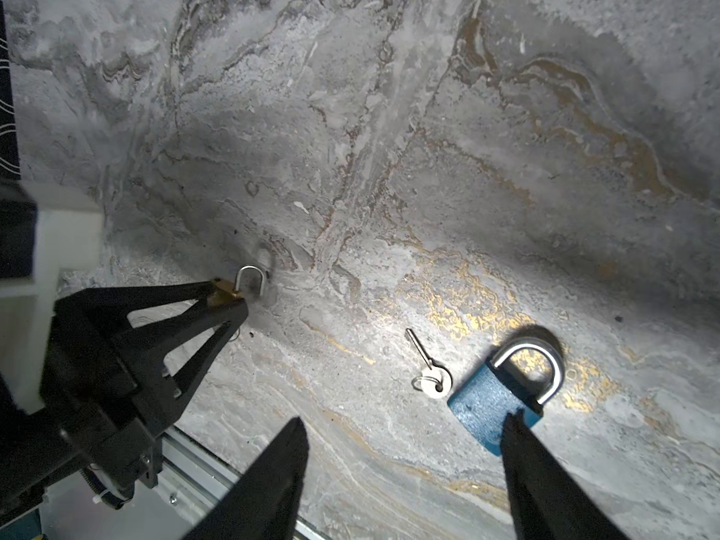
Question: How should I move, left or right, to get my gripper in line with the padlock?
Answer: right

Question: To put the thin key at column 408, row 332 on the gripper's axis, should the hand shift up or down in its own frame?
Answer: down

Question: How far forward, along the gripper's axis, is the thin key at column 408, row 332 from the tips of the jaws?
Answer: approximately 8.8 cm

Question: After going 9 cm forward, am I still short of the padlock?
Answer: nope

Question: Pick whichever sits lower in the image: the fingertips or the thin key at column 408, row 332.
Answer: the fingertips

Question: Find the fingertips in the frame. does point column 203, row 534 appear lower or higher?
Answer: lower

